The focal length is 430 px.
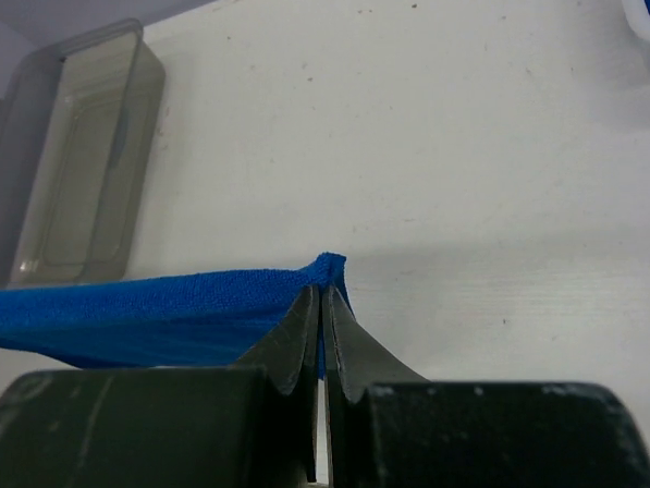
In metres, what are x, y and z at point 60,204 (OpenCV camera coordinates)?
(-0.459, -0.069, 0.737)

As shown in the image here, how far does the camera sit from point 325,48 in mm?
587

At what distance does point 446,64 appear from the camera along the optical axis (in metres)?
0.502

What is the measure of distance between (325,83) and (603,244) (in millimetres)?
379

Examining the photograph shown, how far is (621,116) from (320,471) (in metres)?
0.457

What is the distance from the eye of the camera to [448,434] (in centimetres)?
3.1

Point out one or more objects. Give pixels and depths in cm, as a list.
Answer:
- towel (143, 309): 16.4 cm

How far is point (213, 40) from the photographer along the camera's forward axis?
27.16 inches

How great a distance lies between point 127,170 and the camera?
64.8cm

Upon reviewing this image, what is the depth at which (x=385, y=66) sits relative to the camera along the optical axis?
53.7 centimetres

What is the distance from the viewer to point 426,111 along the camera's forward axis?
0.496 m

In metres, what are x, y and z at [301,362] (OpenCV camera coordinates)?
(-0.005, 0.023, 0.083)

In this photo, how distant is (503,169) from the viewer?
44.2cm

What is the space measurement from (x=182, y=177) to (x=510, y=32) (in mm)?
467

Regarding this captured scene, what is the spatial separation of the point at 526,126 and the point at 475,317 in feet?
0.676

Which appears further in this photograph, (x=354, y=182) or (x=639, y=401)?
(x=354, y=182)

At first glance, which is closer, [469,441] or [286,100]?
[469,441]

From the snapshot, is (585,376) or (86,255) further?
(86,255)
